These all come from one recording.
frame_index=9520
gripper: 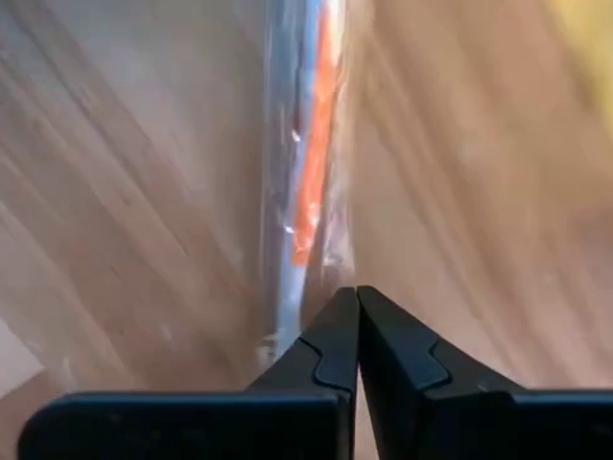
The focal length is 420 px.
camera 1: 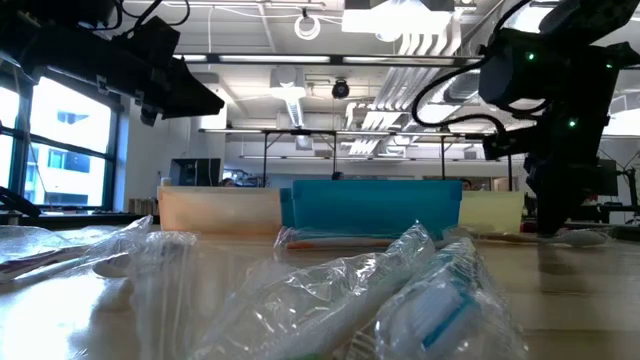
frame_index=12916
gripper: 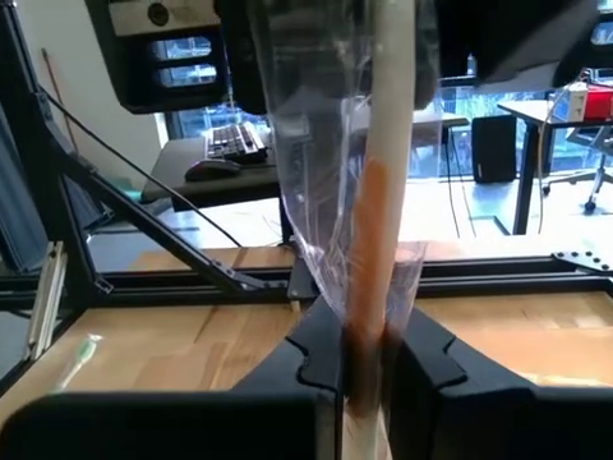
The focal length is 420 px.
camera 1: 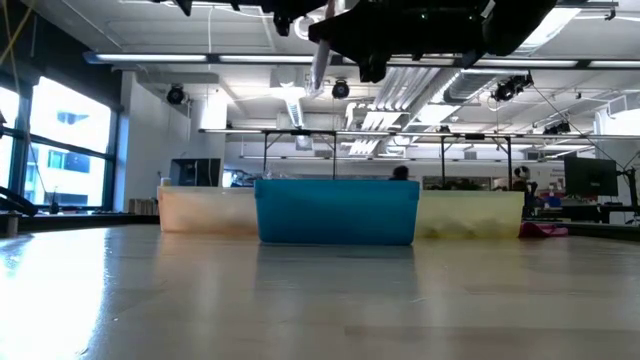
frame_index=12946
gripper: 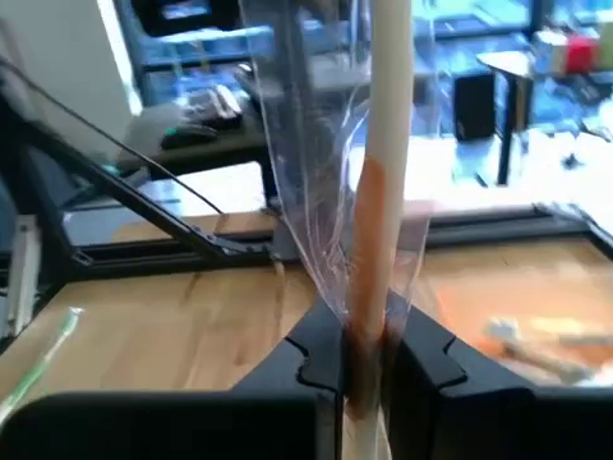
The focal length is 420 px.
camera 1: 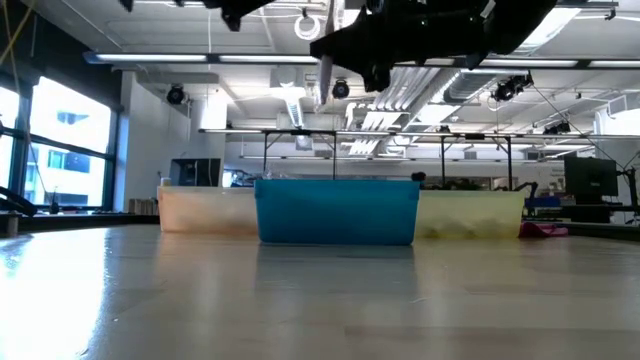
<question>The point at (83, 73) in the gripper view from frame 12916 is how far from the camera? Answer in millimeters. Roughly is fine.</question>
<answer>3230 millimeters</answer>
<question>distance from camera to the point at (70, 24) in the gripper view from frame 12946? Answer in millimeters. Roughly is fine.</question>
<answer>2993 millimeters</answer>
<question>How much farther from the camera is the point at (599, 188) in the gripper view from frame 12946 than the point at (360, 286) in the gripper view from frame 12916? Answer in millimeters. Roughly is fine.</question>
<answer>2437 millimeters</answer>
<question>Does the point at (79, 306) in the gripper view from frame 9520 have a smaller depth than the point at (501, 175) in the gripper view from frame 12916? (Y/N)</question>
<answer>Y</answer>
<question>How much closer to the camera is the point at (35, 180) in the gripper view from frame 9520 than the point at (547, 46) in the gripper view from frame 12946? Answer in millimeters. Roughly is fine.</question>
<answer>1762 millimeters</answer>
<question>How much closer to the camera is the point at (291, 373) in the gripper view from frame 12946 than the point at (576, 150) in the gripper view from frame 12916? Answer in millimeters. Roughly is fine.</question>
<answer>3139 millimeters</answer>
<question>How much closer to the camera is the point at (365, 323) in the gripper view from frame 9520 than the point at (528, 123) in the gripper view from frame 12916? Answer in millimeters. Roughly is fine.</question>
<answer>2087 millimeters</answer>
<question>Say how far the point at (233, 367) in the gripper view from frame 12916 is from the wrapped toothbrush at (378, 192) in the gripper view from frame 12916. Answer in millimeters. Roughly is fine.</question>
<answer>431 millimeters</answer>
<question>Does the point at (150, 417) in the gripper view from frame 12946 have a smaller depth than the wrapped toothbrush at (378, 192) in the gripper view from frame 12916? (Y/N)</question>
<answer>Y</answer>
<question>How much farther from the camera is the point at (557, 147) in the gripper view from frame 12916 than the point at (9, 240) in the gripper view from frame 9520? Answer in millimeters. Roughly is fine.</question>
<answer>3123 millimeters</answer>
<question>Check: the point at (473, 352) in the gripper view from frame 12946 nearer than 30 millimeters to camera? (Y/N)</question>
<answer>N</answer>
